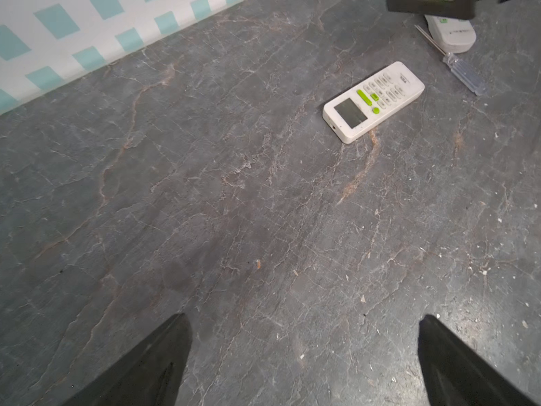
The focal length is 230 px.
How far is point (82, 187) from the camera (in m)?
0.257
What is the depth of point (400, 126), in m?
0.307
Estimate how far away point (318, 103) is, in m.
0.312
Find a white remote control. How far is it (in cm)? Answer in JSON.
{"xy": [371, 101], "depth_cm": 29.7}
